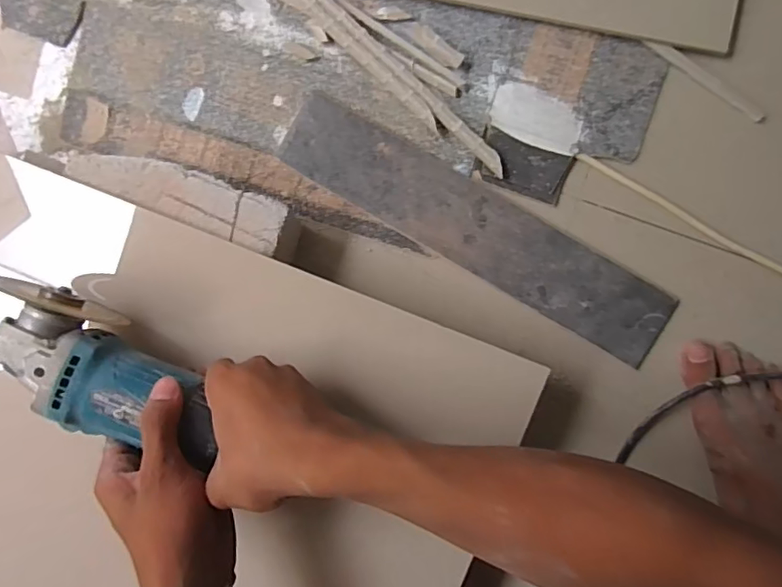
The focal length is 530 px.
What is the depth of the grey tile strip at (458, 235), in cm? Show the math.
Endpoints: (293, 120), (659, 336)
True span ≈ 40.0 cm
Span in pixels = √((659 − 293)² + (336 − 120)²) = 425 px
Distance = focal length × true span ÷ span in pixels = 530 × 40.0 ÷ 425 = 49.9 cm
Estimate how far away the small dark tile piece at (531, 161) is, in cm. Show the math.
Endpoints: (483, 136), (570, 170)
True span ≈ 8.7 cm
Span in pixels = √((570 − 483)² + (170 − 136)²) = 93 px
Distance = focal length × true span ÷ span in pixels = 530 × 8.7 ÷ 93 = 49.6 cm
